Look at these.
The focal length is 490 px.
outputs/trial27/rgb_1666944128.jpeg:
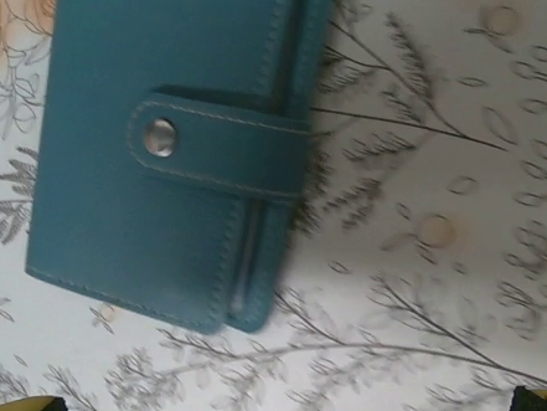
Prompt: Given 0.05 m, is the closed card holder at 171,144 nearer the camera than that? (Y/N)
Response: N.

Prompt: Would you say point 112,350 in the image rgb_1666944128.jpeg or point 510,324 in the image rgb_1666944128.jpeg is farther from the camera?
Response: The farther one is point 112,350 in the image rgb_1666944128.jpeg.

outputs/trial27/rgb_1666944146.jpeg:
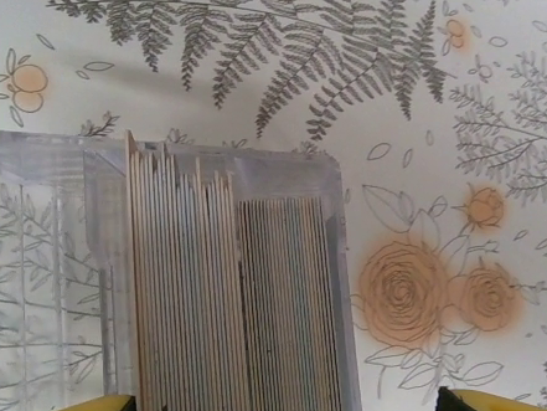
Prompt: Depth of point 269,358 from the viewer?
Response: Close to 0.106 m.

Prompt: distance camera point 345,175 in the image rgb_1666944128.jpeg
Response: Maybe 0.135 m.

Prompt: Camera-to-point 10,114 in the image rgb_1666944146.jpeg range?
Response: Depth: 0.157 m.

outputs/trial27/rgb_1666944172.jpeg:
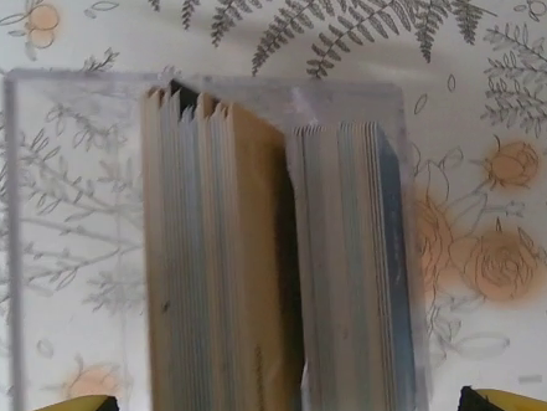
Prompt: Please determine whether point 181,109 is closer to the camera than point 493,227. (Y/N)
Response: Y.

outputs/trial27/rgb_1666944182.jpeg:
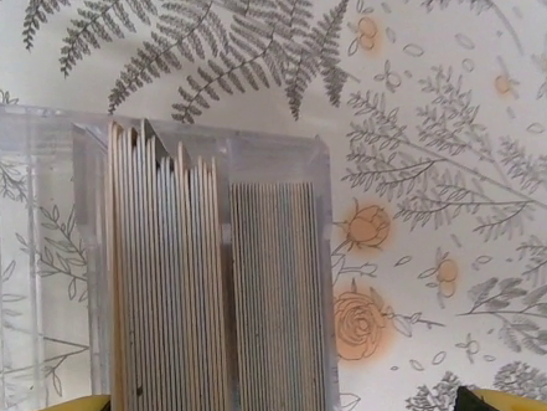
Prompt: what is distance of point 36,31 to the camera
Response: 0.154 m or so.

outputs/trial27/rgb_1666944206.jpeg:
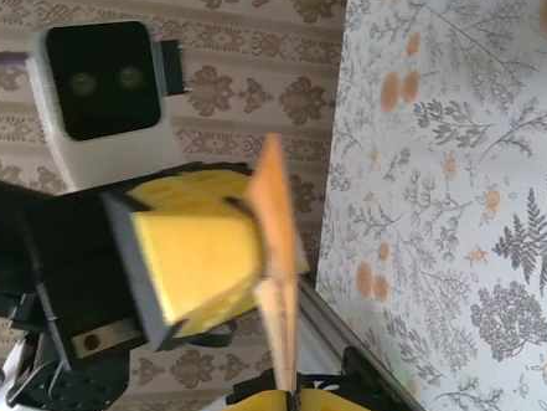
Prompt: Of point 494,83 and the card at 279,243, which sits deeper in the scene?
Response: The more distant is point 494,83.

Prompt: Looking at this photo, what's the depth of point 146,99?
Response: About 0.194 m.

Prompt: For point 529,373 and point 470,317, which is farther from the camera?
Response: Point 470,317 is the more distant one.

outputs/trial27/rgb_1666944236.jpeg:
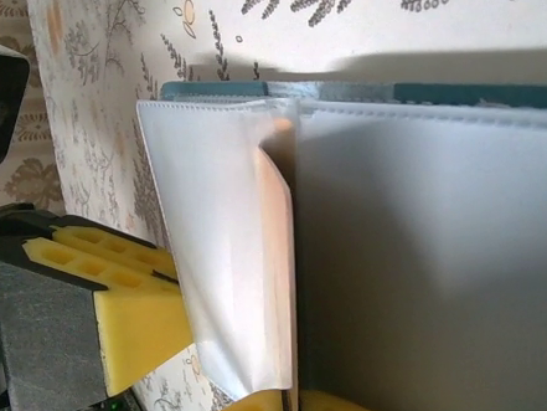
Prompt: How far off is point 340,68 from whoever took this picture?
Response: 0.091 m, roughly.

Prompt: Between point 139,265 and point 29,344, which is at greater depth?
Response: Looks like point 139,265.

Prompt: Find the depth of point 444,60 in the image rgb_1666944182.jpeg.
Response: 0.222 m.

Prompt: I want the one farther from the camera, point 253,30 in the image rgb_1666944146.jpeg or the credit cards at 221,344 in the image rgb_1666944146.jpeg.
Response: Point 253,30 in the image rgb_1666944146.jpeg is deeper.

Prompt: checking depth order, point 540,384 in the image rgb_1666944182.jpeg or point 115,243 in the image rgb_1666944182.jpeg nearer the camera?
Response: Point 115,243 in the image rgb_1666944182.jpeg sits closer.

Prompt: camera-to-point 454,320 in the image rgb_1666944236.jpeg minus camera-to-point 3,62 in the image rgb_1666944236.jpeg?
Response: Around -0.086 m, I think.

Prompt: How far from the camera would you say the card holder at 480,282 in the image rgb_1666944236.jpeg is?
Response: It's 0.067 m away.

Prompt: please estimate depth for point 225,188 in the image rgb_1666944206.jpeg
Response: Roughly 0.161 m from the viewpoint.

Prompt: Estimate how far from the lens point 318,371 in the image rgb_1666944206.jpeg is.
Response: Its depth is about 0.654 m.

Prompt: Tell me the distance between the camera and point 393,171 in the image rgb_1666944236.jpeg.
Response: Close to 0.078 m.

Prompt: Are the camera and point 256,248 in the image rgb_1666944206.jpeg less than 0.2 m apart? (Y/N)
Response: Y.

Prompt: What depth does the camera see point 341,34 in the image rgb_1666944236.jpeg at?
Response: Close to 0.089 m.

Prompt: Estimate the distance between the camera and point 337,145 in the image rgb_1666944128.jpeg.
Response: Depth: 0.135 m.

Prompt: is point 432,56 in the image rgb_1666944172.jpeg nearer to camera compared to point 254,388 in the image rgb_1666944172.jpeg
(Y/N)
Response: N.

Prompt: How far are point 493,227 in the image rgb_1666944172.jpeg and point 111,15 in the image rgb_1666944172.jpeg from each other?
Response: roughly 0.163 m

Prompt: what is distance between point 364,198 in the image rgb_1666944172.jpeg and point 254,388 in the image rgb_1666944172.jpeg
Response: Roughly 0.055 m in a straight line.

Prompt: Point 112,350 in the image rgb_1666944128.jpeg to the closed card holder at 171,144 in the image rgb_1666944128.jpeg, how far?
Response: Around 0.079 m, point to point.

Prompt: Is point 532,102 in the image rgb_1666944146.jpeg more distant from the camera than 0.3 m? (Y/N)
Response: N.

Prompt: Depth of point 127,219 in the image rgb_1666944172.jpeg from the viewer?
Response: 0.173 m.

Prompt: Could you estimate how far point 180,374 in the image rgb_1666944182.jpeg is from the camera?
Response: Close to 0.088 m.

